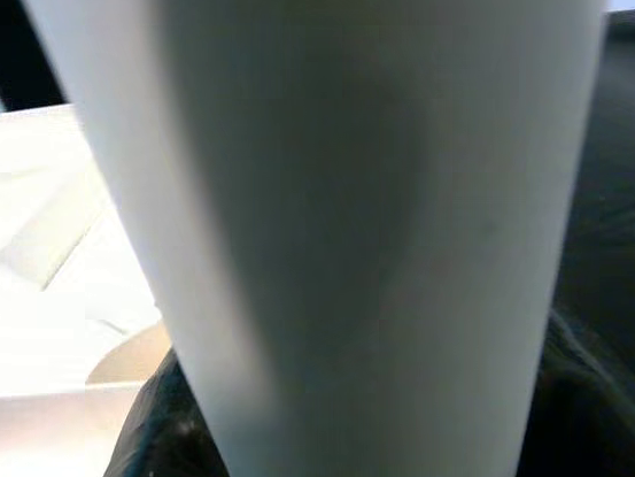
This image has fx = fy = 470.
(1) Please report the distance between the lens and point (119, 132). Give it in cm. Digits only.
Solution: 5.4
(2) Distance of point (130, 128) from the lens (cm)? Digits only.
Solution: 5.2
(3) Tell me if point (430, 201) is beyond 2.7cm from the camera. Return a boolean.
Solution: true
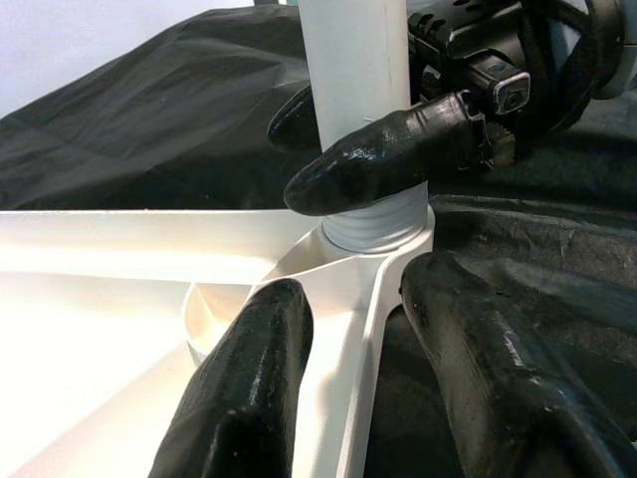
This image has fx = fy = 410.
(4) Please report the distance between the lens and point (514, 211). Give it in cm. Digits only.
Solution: 20.4
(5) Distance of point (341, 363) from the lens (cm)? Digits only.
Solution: 15.1
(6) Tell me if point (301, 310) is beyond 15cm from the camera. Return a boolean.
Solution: false
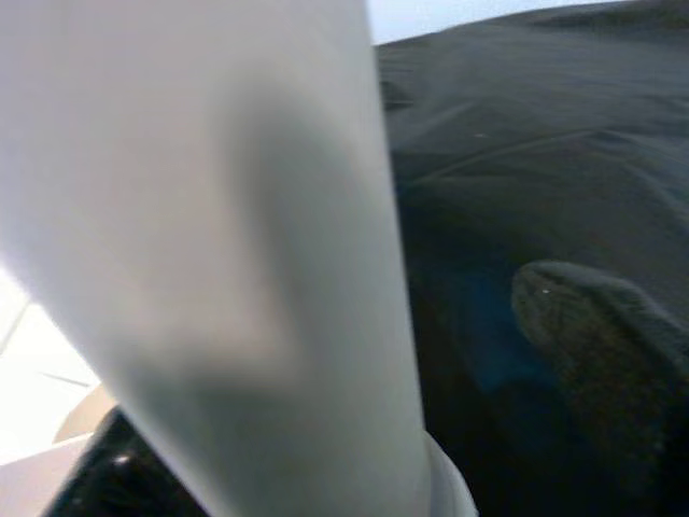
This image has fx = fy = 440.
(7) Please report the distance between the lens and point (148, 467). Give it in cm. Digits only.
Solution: 6.5
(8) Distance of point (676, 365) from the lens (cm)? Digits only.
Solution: 6.1
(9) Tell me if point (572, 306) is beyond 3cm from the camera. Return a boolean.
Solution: true
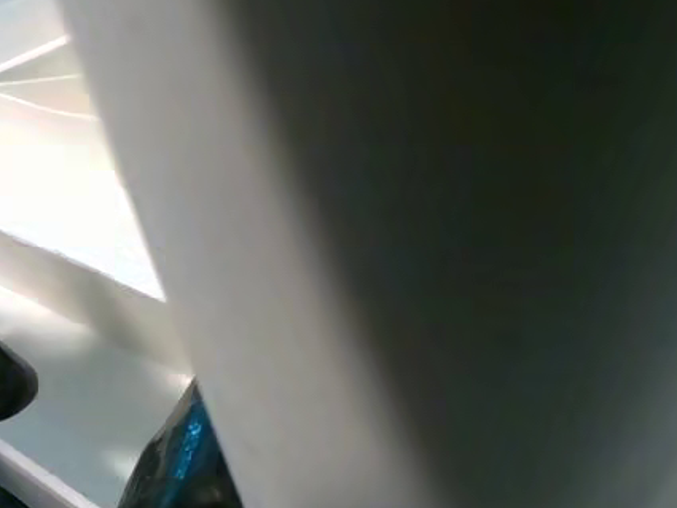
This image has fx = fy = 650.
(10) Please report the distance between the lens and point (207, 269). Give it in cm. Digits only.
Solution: 5.6
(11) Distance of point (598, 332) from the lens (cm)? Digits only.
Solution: 5.1
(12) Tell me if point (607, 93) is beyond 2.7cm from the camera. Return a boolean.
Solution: true
